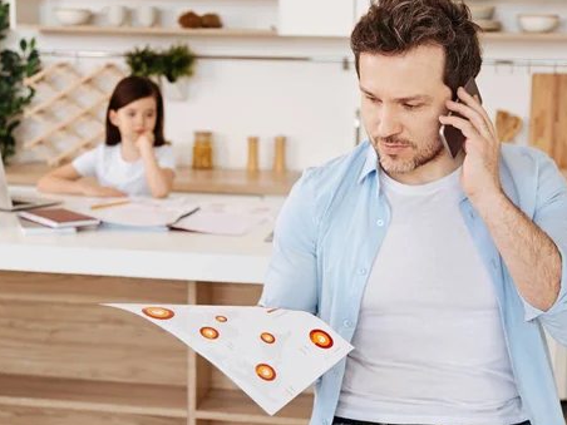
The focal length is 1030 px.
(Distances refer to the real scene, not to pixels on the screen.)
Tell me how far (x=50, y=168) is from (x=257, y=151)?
0.87 meters

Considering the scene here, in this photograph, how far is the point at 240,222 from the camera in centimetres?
269

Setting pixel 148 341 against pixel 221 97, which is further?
pixel 221 97

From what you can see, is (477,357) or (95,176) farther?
(95,176)

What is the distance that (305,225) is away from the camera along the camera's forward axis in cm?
176

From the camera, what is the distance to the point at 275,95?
4.36m

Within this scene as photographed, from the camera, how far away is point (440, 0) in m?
1.62

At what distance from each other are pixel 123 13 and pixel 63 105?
50 centimetres

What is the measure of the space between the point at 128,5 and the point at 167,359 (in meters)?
2.23

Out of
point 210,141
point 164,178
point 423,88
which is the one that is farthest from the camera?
point 210,141

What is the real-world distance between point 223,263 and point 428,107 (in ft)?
2.69

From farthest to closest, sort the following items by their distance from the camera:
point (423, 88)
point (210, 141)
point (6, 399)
point (210, 141), point (6, 399), point (423, 88)

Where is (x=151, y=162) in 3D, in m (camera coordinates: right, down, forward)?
(-0.45, -0.17, 3.48)

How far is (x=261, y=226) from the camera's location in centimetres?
268

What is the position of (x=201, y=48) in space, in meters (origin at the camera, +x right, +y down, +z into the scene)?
(-0.35, -0.70, 4.37)

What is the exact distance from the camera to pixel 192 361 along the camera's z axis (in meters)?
2.40

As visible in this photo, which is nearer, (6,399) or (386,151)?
(386,151)

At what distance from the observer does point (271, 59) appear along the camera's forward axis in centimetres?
434

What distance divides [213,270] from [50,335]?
594 millimetres

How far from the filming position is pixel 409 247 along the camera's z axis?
170 centimetres

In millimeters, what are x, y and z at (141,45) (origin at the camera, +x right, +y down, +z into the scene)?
(-609, -713, 4401)

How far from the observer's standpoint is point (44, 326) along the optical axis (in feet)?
8.70

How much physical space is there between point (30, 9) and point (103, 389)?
7.62 ft
